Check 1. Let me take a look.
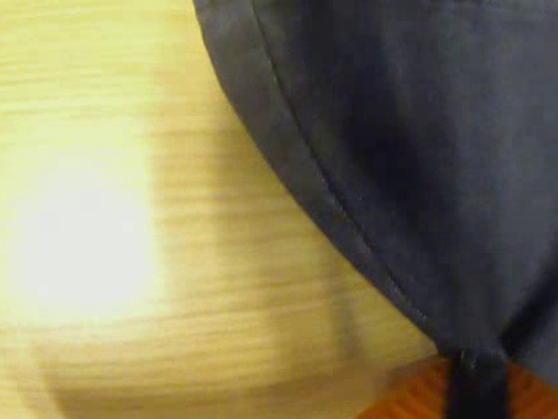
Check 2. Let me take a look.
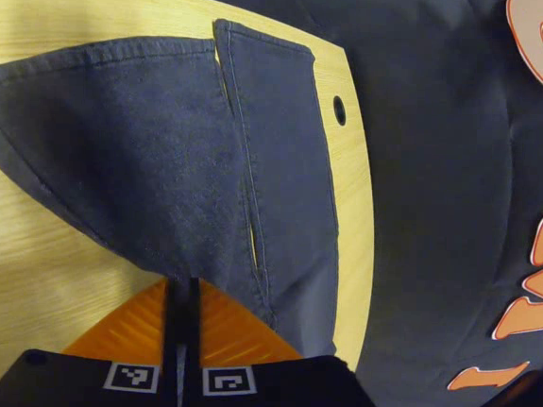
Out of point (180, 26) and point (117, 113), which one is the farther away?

point (180, 26)

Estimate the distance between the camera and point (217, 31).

24.9 centimeters

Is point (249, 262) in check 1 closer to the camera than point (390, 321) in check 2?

yes

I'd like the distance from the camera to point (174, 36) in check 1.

12.9 centimeters

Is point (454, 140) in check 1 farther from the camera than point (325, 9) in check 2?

no

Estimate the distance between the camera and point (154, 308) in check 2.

10.8 centimeters

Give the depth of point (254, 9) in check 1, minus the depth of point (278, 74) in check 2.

-21.5 centimeters

